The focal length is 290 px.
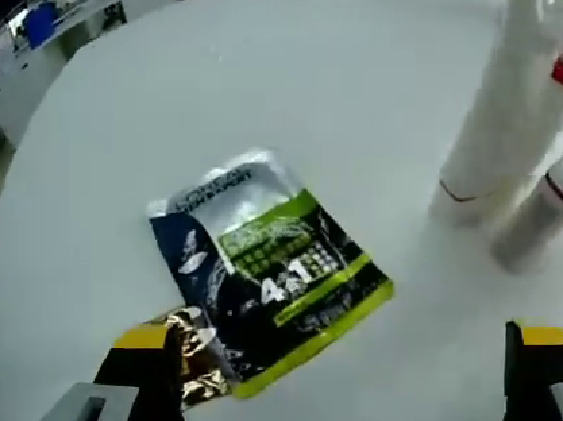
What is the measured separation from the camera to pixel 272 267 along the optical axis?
17.9 cm

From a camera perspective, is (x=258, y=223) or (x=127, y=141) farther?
(x=127, y=141)

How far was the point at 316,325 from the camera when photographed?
0.511ft

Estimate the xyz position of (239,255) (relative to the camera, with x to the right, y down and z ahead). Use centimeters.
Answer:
(-2.8, 3.0, 18.7)

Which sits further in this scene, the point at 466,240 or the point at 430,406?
the point at 466,240

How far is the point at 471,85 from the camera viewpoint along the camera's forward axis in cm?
27.2

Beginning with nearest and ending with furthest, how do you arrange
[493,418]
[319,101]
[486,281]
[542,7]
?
[542,7] → [493,418] → [486,281] → [319,101]

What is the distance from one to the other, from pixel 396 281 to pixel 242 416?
0.13 meters

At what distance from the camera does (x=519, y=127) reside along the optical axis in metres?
0.10

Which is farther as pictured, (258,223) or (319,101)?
(319,101)

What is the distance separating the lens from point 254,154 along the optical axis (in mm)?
239

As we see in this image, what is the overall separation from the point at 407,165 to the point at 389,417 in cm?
18.5

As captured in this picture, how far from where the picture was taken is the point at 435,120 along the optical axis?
23.9 cm

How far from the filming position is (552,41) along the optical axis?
0.204ft

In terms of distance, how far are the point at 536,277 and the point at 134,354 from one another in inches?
9.57

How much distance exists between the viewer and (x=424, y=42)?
345 millimetres

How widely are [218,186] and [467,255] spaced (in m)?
0.19

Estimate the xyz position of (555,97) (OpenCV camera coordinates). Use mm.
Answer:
(142, -62, 90)

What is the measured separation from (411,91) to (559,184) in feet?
0.71

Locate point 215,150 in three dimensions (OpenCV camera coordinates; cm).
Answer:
(-6.1, -5.3, 24.9)

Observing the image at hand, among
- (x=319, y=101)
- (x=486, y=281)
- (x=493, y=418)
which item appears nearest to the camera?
(x=493, y=418)

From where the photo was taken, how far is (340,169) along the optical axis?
218 mm

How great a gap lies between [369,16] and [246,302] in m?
0.51
